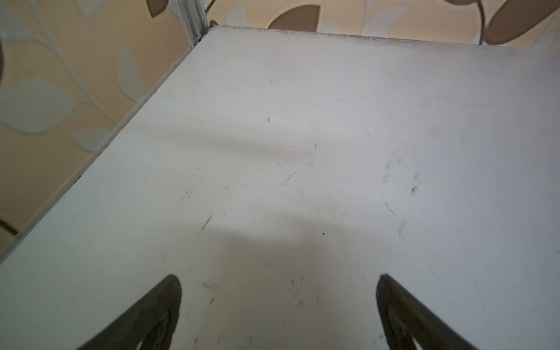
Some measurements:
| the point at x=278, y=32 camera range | 35.5 cm |
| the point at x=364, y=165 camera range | 19.0 cm |
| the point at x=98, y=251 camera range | 15.6 cm |
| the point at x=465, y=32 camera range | 32.0 cm |
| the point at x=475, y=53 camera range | 29.1 cm |
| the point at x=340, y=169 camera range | 18.9 cm |
